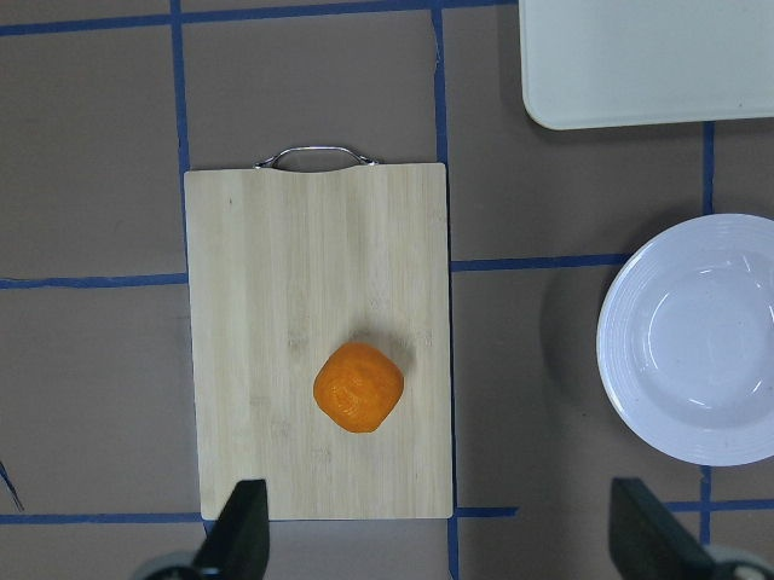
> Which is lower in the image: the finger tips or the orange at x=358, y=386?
The finger tips.
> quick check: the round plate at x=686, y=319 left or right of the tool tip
Right.
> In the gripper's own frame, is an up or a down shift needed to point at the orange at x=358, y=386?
Down.
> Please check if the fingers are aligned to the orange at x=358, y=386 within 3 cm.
Nope.
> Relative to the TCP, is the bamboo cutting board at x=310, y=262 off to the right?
Nope.
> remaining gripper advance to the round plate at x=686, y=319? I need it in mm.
356 mm.
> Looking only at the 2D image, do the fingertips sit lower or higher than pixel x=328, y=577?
Higher.
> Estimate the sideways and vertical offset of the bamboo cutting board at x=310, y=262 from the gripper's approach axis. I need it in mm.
87 mm to the left; 46 mm up.
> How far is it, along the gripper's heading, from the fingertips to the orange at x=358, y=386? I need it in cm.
29.9 cm.
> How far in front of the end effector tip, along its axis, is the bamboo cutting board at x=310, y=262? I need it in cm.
36.8 cm.
